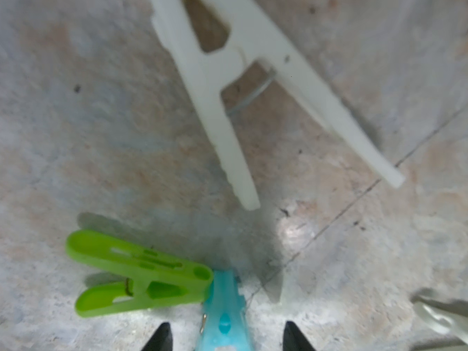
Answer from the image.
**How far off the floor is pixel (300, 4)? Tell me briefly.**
Relative to the floor, the height of pixel (300, 4) is 0.0cm.

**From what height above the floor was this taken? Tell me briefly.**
The lens's height over the floor is 7.0cm.

